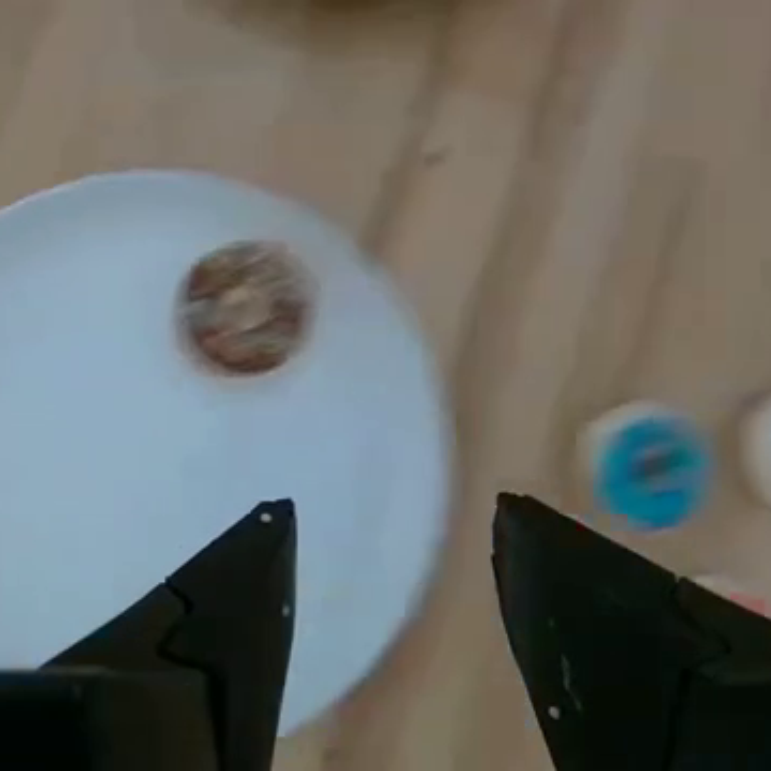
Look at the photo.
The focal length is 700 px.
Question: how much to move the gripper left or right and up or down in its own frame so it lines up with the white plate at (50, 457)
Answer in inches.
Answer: left: 4.1 inches, down: 1.8 inches

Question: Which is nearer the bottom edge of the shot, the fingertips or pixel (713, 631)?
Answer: pixel (713, 631)

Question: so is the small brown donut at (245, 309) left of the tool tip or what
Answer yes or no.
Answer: yes

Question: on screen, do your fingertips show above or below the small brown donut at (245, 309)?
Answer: below

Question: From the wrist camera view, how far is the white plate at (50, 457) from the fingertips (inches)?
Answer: 6.5 inches

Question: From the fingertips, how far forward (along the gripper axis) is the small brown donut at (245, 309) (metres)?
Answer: 0.146 metres

